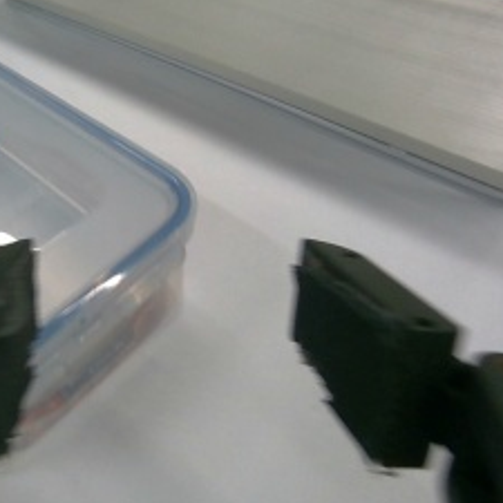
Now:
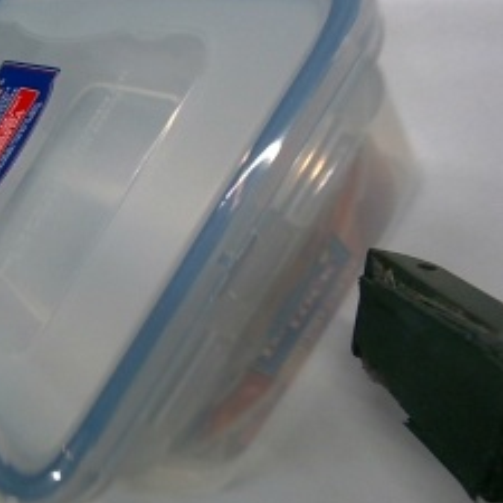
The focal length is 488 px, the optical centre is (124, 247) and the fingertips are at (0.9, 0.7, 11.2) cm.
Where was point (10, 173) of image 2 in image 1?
out of view
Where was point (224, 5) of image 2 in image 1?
[120, 172]
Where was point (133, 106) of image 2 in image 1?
[52, 203]
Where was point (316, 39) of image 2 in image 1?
[162, 224]
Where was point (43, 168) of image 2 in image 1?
out of view
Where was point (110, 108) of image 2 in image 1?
[35, 197]
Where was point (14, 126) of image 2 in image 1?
out of view
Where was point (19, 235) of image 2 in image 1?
out of view
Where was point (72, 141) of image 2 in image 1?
out of view
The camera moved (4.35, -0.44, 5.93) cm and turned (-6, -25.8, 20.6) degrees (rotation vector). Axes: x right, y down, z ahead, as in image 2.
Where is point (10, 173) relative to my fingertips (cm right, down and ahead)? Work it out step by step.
Same point in image 1: out of view, so can't triangulate
Estimated depth ≈ 14.9 cm
Right of the camera = (x − centre x) × depth ÷ focal length = (10 − 124) × 14.9 ÷ 488 = -3.5 cm
Down from the camera = (y − centre y) × depth ÷ focal length = (173 − 247) × 14.9 ÷ 488 = -2.3 cm
From the fingertips = (right, down, depth) − fingertips = (-3.5, -2.3, 14.9) − (0.9, 0.7, 11.2) = (-4.4, -3.0, 3.7) cm
Is that point where the fingertips would close? no
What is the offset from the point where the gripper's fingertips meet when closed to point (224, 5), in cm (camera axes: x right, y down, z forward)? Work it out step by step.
Same point in image 1: (120, 172)
Lens distortion: small
Without the rotation = (120, 172) rotated by (6, 25.8, -20.6) degrees = (311, 74)
Disparity in x = 311 − 224 = 87 px
Pixels from centre = 311 − 124 = 187 px
Depth = (focal length × move right − pixels from centre × move ahead) ÷ disparity = (488 × 4.35 − 187 × 5.93) ÷ 87 = (2122.8 − 1108.91) ÷ 87 = 1013.89 ÷ 87 = 11.7 cm
Right of the camera = (x − centre x) × depth ÷ focal length = (224 − 124) × 11.7 ÷ 488 = 2.4 cm
Down from the camera = (y − centre y) × depth ÷ focal length = (5 − 247) × 11.7 ÷ 488 = -5.8 cm
From the fingertips = (right, down, depth) − fingertips = (2.4, -5.8, 11.7) − (0.9, 0.7, 11.2) = (1.5, -6.5, 0.5) cm
Is that point where the fingertips would close? no
